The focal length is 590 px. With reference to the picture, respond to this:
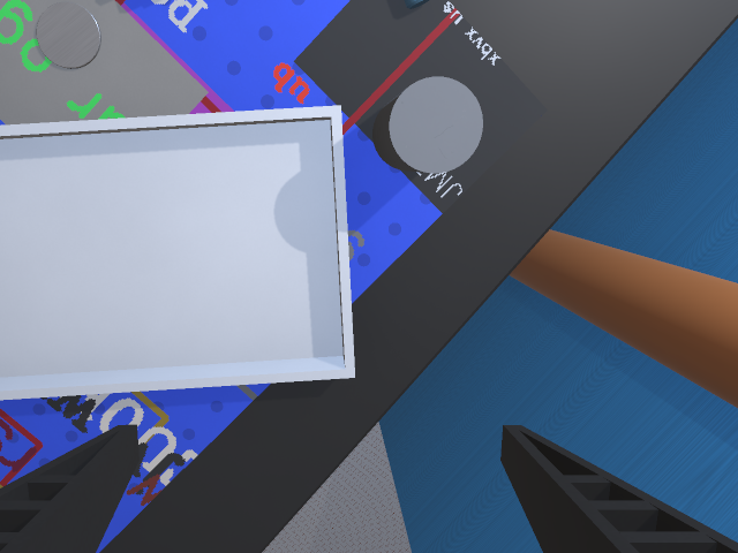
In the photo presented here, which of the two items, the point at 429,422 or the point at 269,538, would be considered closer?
the point at 269,538

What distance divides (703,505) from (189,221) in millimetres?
393

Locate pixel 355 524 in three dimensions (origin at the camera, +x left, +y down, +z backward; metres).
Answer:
(0.030, 0.544, -1.297)

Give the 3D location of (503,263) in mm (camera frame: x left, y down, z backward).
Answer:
(-60, -6, -269)

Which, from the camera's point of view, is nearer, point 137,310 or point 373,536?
point 137,310

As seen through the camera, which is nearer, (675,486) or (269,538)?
(269,538)

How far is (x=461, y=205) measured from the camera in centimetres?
26.2

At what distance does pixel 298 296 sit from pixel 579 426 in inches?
16.30

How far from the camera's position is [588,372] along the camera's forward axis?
62.2 centimetres

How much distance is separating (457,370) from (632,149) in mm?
416

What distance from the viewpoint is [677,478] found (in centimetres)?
45.2

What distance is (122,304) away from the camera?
0.831 feet

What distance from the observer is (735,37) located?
876 millimetres

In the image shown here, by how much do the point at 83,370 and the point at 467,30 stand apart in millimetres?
222

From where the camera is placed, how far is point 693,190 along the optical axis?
695mm

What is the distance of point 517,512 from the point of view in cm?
56.5

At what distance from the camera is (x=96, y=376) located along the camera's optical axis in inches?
9.92
